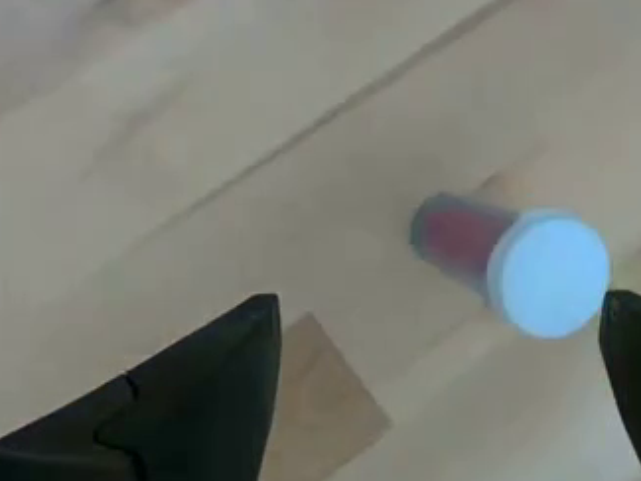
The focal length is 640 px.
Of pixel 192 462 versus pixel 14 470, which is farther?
pixel 192 462

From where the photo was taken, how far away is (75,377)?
180mm

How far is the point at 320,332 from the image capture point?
19.1cm

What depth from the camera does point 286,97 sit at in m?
0.177

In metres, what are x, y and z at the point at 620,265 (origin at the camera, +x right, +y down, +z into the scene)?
(0.102, 0.008, 0.208)

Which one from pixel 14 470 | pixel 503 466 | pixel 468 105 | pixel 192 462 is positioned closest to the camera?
pixel 14 470

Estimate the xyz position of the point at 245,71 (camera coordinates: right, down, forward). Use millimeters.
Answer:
(-20, -46, 174)

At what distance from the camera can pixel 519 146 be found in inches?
7.61

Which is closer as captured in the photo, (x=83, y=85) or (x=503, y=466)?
(x=83, y=85)

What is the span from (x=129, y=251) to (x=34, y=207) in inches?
1.00

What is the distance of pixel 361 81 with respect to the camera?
180 mm

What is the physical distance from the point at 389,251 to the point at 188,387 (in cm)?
12.3

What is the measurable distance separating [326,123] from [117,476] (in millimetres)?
135

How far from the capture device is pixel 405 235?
0.191 m

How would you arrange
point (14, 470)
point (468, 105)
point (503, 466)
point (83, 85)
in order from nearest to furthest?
point (14, 470), point (83, 85), point (468, 105), point (503, 466)

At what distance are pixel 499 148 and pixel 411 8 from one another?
50mm

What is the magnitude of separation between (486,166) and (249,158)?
7.2 centimetres

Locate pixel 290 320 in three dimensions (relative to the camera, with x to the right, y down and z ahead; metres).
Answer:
(-0.008, 0.023, 0.188)

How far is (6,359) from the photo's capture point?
0.175 m

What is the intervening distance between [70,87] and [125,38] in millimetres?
19

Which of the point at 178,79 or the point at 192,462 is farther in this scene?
the point at 178,79

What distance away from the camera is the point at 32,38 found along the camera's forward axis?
0.532 ft

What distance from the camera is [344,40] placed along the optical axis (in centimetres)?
17.7
